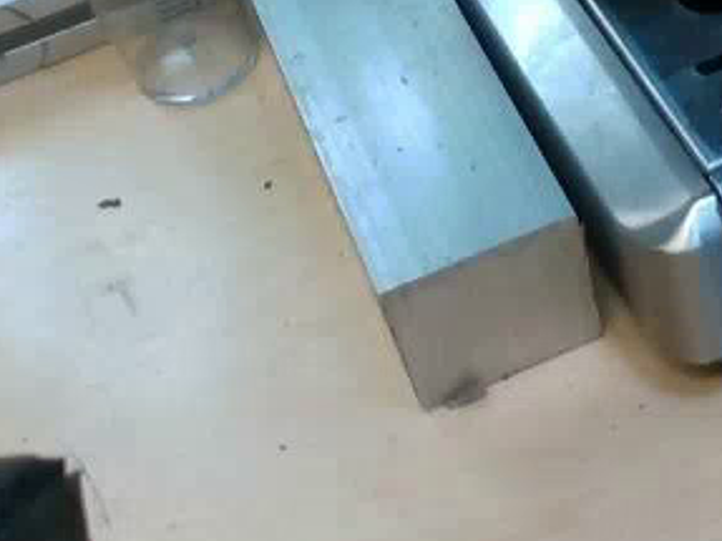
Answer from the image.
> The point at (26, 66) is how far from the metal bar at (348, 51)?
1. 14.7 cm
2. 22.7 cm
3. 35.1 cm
1
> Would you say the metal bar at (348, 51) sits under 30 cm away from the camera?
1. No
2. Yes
1
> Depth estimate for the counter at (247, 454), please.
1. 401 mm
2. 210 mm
1
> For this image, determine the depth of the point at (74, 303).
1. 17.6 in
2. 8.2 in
1
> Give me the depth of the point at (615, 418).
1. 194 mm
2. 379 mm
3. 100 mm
2
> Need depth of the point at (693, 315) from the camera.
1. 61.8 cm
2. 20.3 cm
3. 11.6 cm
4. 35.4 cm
4
